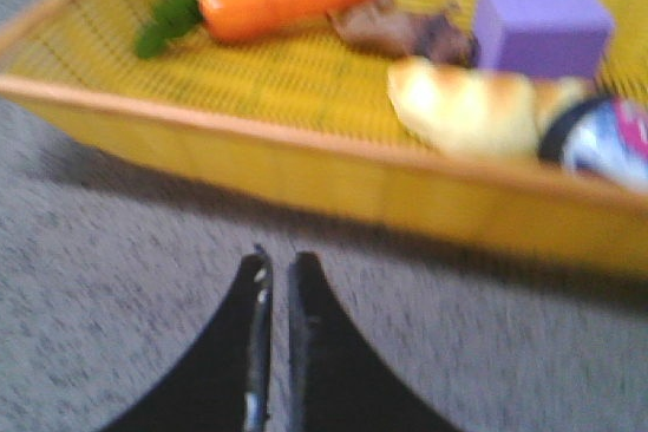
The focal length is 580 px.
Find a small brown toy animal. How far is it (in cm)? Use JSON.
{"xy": [373, 26], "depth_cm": 39.6}
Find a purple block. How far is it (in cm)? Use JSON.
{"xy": [542, 26], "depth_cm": 32.0}
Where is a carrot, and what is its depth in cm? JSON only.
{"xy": [240, 8], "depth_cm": 40.2}
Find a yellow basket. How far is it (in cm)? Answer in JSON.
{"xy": [334, 152], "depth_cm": 20.9}
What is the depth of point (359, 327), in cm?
22.6
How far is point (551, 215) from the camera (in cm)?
20.5
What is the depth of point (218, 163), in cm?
25.6
